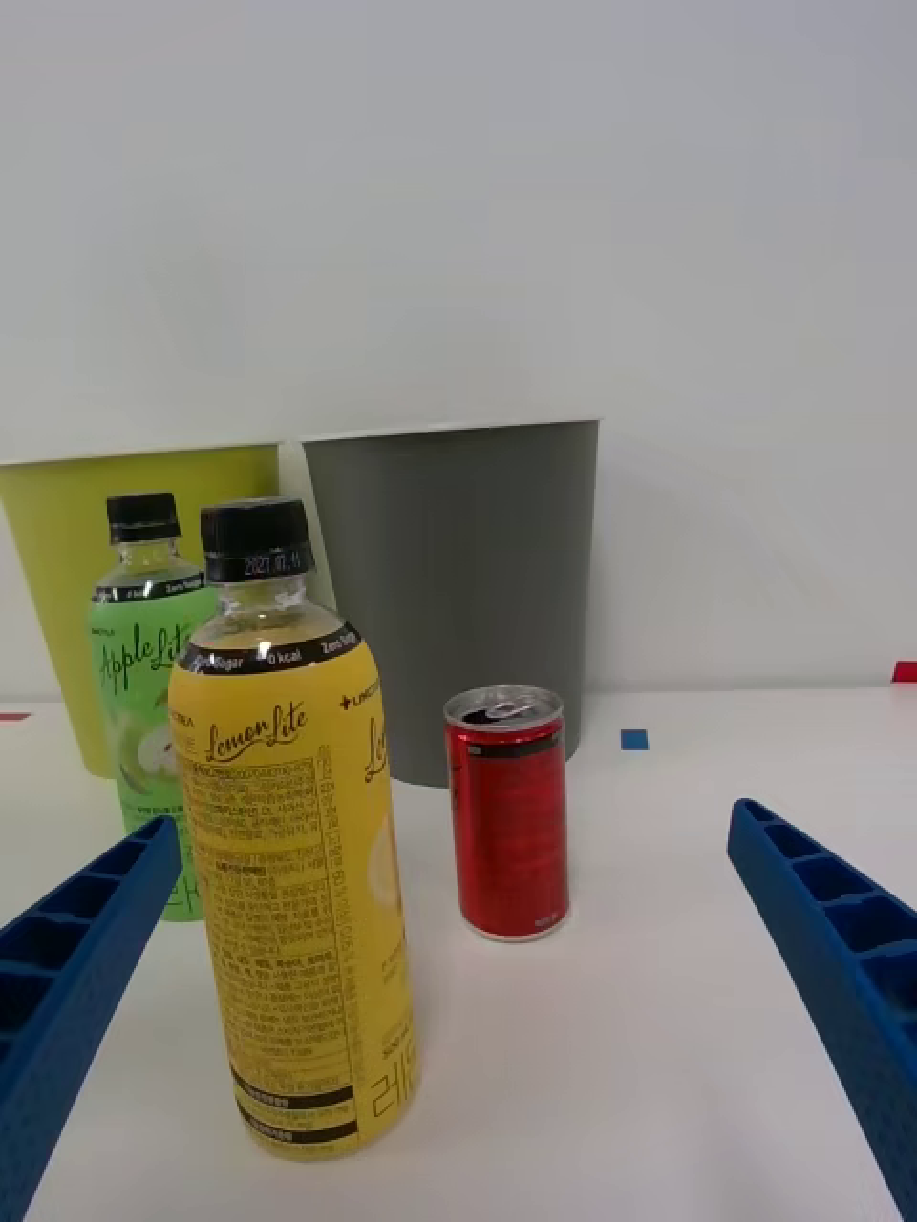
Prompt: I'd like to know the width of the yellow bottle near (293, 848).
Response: 0.06 m.

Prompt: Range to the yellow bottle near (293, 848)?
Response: 0.21 m.

